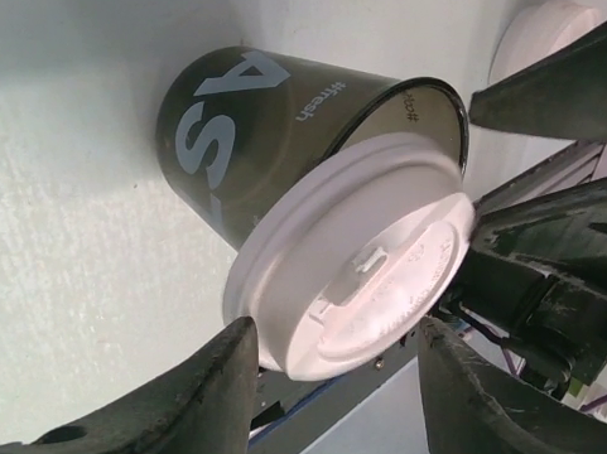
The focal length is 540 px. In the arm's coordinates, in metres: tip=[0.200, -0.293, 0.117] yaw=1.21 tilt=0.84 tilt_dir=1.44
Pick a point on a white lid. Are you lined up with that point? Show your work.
White lid: pixel (352, 254)
Going straight down, the gripper lands at: (336, 327)
Gap right in the picture ~ 0.003 m
Gap up in the picture ~ 0.027 m
Picture right, in the arm's axes = (cos(yaw), sin(yaw)) = (cos(1.21), sin(1.21)) = (0.353, 0.936)
Picture up, in the arm's axes = (-sin(yaw), cos(yaw)) = (-0.936, 0.353)
Move = gap right * picture right + gap up * picture up = 0.003 * (0.353, 0.936) + 0.027 * (-0.936, 0.353) = (-0.024, 0.012) m
Goal = tip + move = (0.200, -0.293) + (-0.024, 0.012) = (0.176, -0.281) m
Length of the move = sqrt((-0.024)**2 + 0.012**2) = 0.027 m
Lined up (within 0.02 m)? 0.027 >= 0.02, so no
